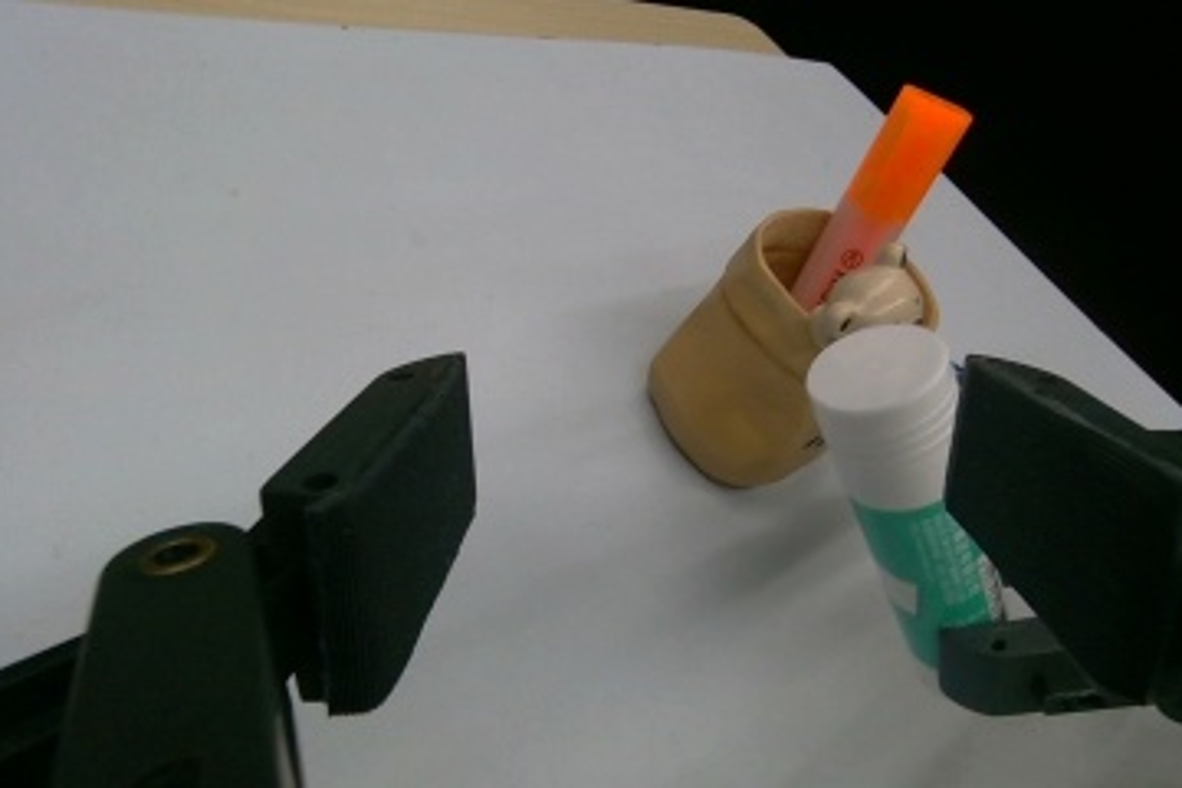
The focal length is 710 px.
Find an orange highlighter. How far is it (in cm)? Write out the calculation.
Pixel: (924, 123)
Edge pixels: (849, 189), (906, 221)
Span in pixels = √((906 - 849)² + (221 - 189)²) = 65 px
True span ≈ 2.2 cm
Distance from the camera = focal length × true span / span in pixels = 710 × 2.2 / 65 = 24.0 cm
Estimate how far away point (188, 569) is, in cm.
6.4
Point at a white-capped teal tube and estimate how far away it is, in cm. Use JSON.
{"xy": [881, 375], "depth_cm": 13.0}
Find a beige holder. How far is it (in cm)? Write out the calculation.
Pixel: (727, 372)
Edge pixels: (733, 484), (740, 247)
Span in pixels = √((740 - 733)² + (484 - 247)²) = 237 px
True span ≈ 8.2 cm
Distance from the camera = focal length × true span / span in pixels = 710 × 8.2 / 237 = 24.6 cm
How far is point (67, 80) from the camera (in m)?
0.250
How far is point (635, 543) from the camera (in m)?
0.232
